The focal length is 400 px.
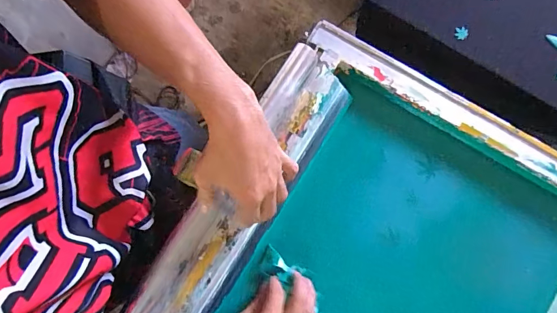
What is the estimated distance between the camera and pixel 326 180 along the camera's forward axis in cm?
56.2

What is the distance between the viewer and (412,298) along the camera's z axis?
553mm

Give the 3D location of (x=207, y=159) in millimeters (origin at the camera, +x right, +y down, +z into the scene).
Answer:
(-72, 3, 393)

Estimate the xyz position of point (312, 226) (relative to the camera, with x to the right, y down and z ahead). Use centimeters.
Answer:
(4.6, 9.6, 55.4)

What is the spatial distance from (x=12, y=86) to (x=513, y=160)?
57.3 centimetres

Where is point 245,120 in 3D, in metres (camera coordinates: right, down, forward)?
(-0.033, -0.035, 0.386)

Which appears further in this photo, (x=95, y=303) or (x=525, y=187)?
(x=525, y=187)

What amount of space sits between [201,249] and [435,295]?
320mm

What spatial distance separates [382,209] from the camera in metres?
0.563

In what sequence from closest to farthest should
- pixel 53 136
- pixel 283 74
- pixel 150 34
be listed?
pixel 53 136 → pixel 150 34 → pixel 283 74

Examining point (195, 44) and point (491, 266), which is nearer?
point (195, 44)

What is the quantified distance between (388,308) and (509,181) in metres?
0.234

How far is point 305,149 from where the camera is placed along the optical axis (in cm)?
53.8

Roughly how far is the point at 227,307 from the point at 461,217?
0.335 meters

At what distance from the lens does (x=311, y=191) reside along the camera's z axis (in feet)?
1.823

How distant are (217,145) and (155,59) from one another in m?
0.104

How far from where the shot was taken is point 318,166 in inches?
21.94

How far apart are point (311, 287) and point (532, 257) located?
29.5 centimetres

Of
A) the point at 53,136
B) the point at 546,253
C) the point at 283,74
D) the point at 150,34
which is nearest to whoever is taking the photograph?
the point at 53,136

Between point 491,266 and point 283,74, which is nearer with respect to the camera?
point 283,74

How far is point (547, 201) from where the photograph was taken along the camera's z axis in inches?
21.72

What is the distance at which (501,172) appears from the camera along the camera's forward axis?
55.4cm

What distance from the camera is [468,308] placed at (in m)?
0.547
